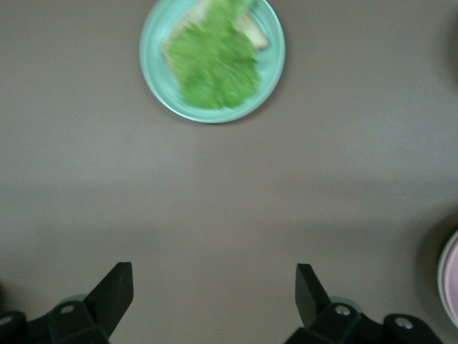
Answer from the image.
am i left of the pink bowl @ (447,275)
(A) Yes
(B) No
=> (A)
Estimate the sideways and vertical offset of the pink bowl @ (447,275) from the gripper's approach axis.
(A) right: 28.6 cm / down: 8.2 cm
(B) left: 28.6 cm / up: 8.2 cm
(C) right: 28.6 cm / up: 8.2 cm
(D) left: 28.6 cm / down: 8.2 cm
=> (A)
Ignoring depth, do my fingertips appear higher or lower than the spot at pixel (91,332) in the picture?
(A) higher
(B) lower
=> (A)
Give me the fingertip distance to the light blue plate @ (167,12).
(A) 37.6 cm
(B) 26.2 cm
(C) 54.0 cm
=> (A)
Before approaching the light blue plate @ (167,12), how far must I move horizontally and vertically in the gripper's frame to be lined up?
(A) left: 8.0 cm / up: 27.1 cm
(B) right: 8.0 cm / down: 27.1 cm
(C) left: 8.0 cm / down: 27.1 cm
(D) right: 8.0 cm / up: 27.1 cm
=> (A)
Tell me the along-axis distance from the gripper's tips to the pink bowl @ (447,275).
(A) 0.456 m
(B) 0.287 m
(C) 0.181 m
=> (C)
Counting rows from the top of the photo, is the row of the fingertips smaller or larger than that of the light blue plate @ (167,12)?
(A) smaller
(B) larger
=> (B)
